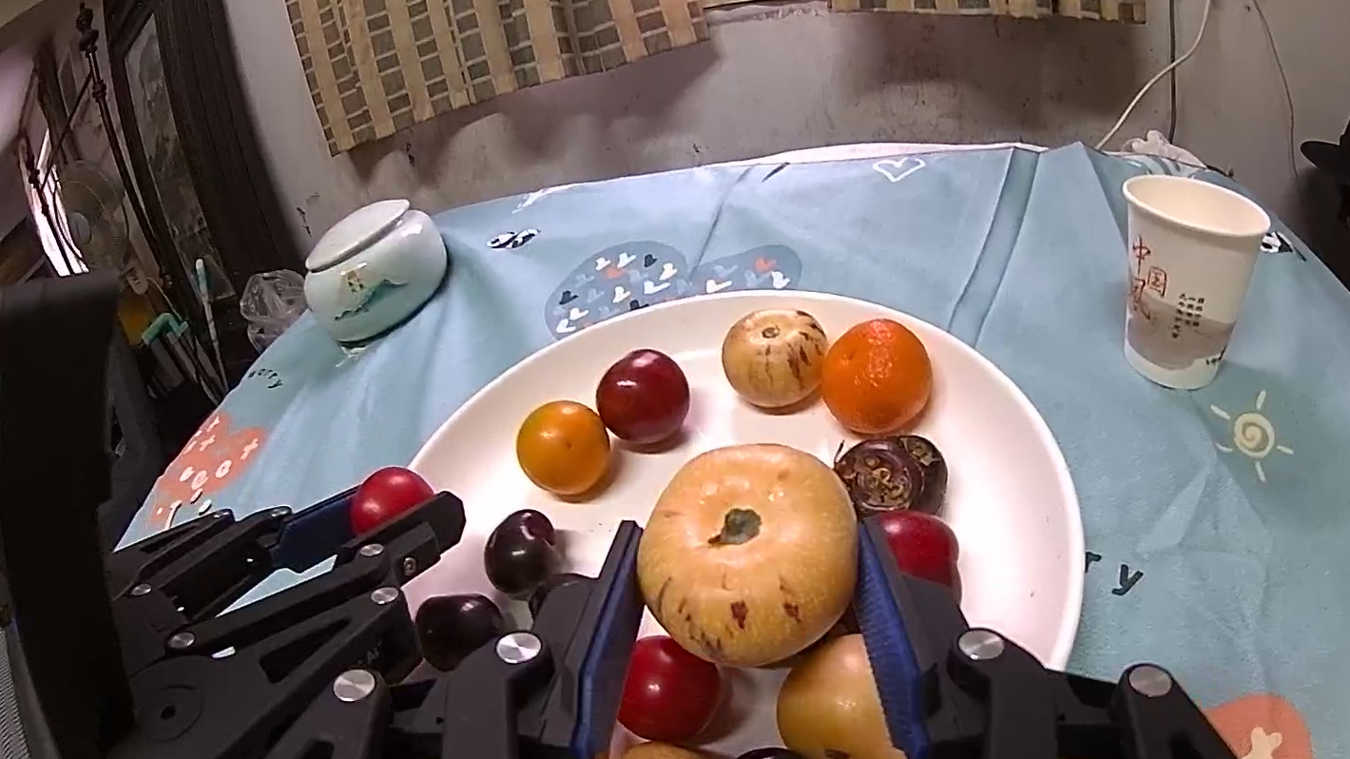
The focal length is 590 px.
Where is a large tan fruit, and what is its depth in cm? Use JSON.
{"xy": [747, 549], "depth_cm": 10.3}
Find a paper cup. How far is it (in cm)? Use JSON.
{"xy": [1196, 236], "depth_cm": 17.4}
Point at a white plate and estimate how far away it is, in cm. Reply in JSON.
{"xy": [1011, 502], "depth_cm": 18.1}
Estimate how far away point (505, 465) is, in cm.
24.7
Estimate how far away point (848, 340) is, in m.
0.225
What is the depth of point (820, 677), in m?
0.129
